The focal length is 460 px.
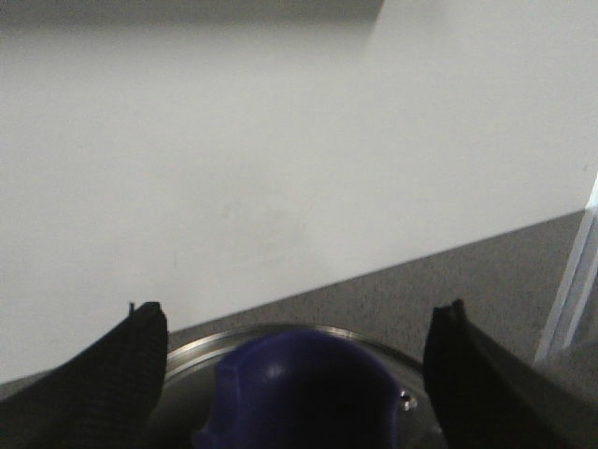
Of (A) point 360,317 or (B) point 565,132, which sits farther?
(B) point 565,132

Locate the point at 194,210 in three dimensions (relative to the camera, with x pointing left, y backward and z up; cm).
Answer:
(8.7, -38.3, -0.4)

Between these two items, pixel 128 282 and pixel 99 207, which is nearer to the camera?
pixel 99 207

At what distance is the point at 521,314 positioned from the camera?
1.491 ft

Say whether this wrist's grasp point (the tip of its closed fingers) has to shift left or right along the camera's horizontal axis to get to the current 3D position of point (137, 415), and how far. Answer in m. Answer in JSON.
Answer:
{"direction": "left", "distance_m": 0.034}

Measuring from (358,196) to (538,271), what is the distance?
22.9 cm

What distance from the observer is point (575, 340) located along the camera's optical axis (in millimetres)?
425

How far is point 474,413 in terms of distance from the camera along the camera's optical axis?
0.295ft

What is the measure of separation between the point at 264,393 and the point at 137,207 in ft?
0.836

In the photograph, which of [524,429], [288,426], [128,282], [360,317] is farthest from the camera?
[360,317]

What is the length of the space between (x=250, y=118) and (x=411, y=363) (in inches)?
9.36

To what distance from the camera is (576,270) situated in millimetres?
518

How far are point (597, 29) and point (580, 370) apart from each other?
370mm

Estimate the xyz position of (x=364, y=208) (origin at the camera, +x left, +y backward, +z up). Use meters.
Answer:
(-0.066, -0.467, -0.002)

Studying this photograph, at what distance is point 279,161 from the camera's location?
0.401 m

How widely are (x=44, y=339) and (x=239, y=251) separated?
169 mm

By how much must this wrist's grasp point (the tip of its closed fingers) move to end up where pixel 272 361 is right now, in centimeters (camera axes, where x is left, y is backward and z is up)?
(0.8, -2.9, -1.6)

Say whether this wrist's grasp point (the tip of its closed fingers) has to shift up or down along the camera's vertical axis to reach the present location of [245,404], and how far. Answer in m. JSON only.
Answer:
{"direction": "down", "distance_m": 0.024}

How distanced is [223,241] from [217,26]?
0.581 feet

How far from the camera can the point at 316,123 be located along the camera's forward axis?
40.3cm

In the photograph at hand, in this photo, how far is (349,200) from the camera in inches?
17.87

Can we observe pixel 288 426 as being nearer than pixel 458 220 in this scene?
Yes

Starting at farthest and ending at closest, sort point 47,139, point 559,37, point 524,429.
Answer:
point 559,37
point 47,139
point 524,429

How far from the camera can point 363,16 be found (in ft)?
1.259

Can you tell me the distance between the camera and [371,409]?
5.36 inches

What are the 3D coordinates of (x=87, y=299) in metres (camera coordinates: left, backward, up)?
(0.170, -0.371, -0.075)

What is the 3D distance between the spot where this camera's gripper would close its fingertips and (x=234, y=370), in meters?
0.033
